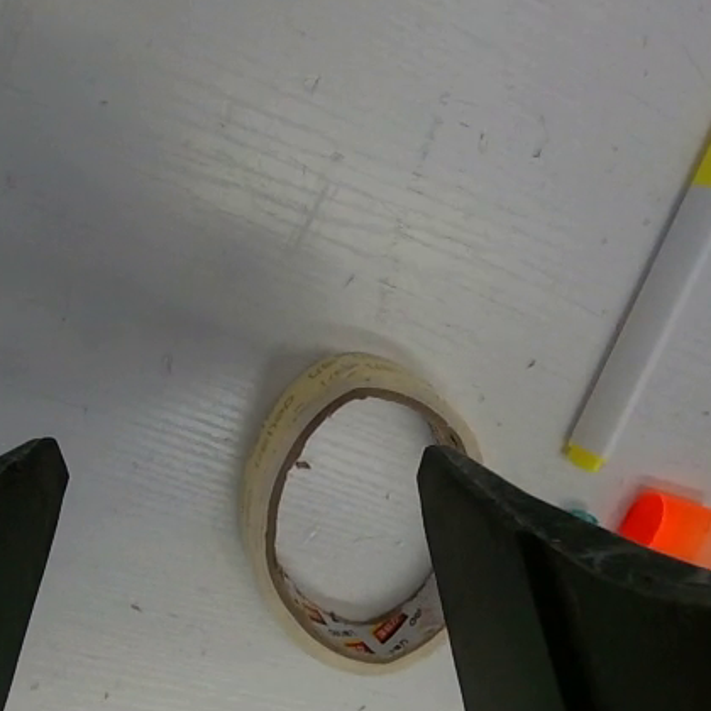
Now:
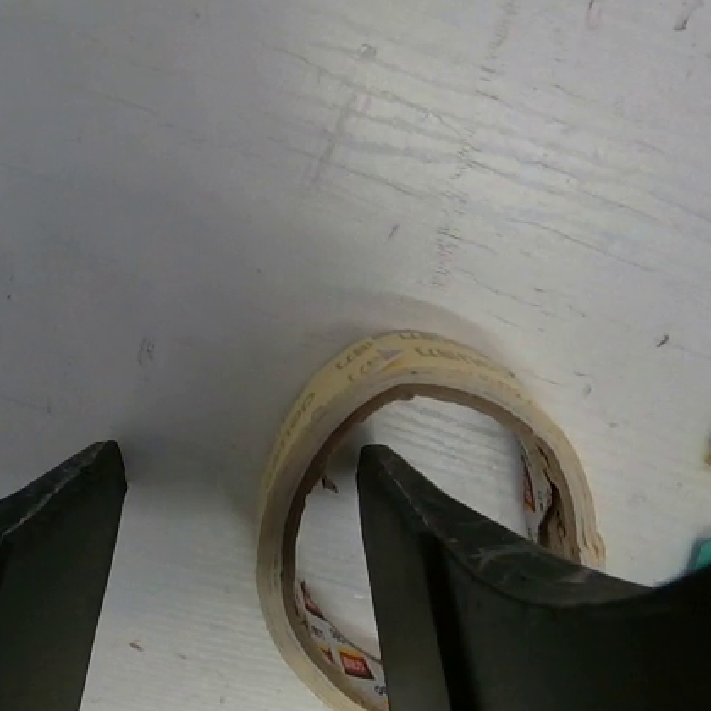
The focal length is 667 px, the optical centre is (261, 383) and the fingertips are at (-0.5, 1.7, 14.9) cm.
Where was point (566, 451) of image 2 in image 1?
[470, 440]
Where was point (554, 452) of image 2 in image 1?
[462, 441]
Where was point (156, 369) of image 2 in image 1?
[172, 378]
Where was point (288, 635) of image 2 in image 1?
[271, 592]
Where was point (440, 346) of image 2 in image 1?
[383, 363]
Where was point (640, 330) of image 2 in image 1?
[516, 356]
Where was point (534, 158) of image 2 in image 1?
[445, 234]
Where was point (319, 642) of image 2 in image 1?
[292, 598]
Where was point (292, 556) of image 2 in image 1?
[274, 520]
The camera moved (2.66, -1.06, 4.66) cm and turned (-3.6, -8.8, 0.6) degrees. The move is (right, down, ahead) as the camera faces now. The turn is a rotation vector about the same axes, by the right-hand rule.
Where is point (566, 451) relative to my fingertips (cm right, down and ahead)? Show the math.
In image 1: (470, 440)
Lens distortion: small
Without the rotation = (470, 440) rotated by (3.6, 8.8, -0.6) degrees = (589, 397)
Shift in y = 397 - 451 = -54 px
Pixels from centre = 397 - 383 = 14 px
Depth = (focal length · move down - pixels from centre · move ahead) / shift = (667 · (-1.06) - 14 · 4.66) / (-54) = (-707.02 - 65.24) / (-54) = -772.26 / (-54) = 14.3 cm
Right of the camera = (x - centre x) · depth / focal length = (566 - 261) · 14.3 / 667 = 6.5 cm
Down from the camera = (y - centre y) · depth / focal length = (451 - 383) · 14.3 / 667 = 1.5 cm
Offset = (right, down, depth) - fingertips = (6.5, 1.5, 14.3) - (-0.5, 1.7, 14.9) = (7.0, -0.2, -0.6) cm
Would the fingertips close on that exact spot? no
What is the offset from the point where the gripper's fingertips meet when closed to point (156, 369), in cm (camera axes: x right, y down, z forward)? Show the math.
In image 1: (172, 378)
Lens distortion: small
Without the rotation = (172, 378) rotated by (3.6, 8.8, -0.6) degrees = (275, 337)
Shift in x = 275 - 156 = 119 px
Pixels from centre = 275 - 261 = 14 px
Depth = (focal length · move right - pixels from centre · move ahead) / shift = (667 · 2.66 - 14 · 4.66) / 119 = (1774.22 - 65.24) / 119 = 1708.98 / 119 = 14.4 cm
Right of the camera = (x - centre x) · depth / focal length = (156 - 261) · 14.4 / 667 = -2.3 cm
Down from the camera = (y - centre y) · depth / focal length = (369 - 383) · 14.4 / 667 = -0.3 cm
Offset = (right, down, depth) - fingertips = (-2.3, -0.3, 14.4) - (-0.5, 1.7, 14.9) = (-1.8, -2.0, -0.5) cm
Would the fingertips close on that exact spot? maybe
